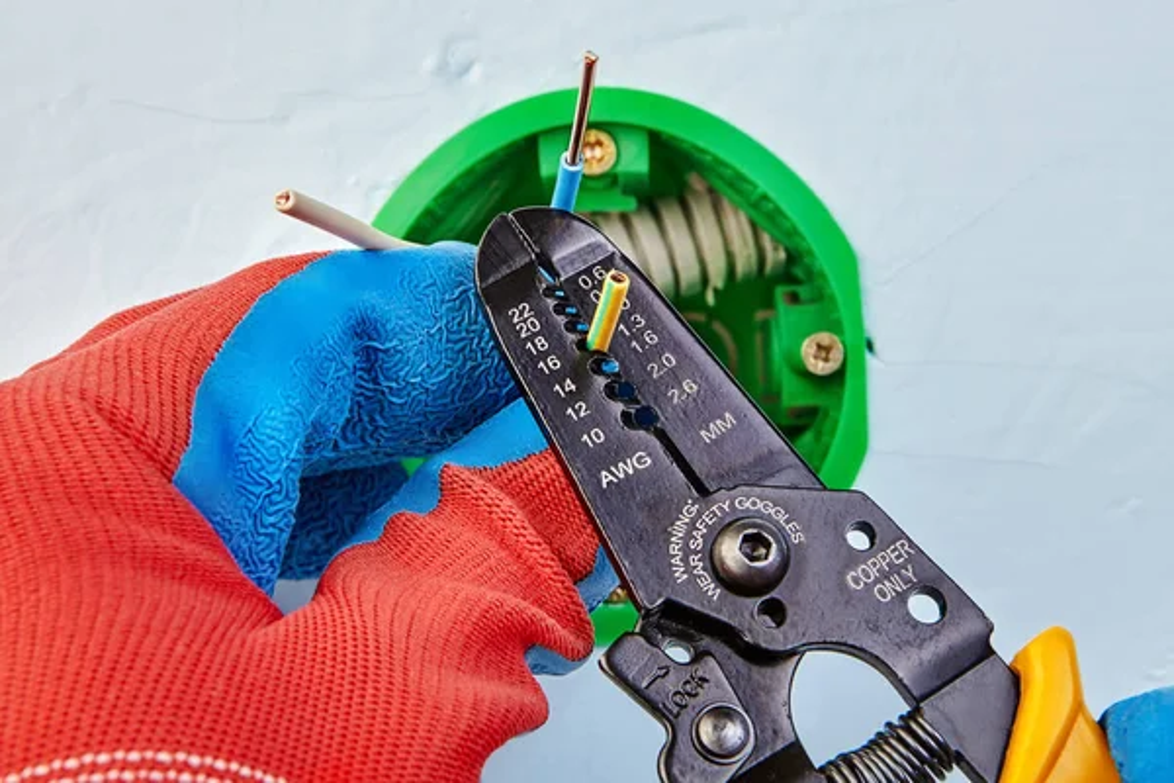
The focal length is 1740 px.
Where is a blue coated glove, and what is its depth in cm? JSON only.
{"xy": [351, 408], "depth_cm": 23.2}
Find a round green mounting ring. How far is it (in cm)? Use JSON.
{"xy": [640, 183], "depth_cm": 28.2}
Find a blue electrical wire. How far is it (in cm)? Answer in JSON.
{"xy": [576, 145], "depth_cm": 22.8}
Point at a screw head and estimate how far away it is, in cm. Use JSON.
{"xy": [750, 556], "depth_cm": 20.6}
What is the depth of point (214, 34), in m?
0.28
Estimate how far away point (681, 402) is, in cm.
21.7
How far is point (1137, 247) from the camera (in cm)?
27.2
